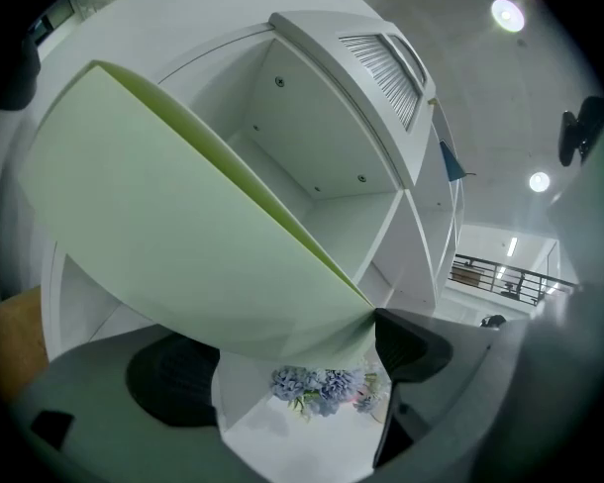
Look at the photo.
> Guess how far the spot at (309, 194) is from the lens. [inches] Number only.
14.8
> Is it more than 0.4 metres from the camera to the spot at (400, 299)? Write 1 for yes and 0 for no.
1
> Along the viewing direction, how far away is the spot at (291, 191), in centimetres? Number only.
35.3
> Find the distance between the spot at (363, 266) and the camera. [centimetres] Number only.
17.8
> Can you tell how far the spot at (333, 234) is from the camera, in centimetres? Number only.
25.6
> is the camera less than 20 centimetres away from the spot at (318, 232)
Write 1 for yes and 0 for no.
0
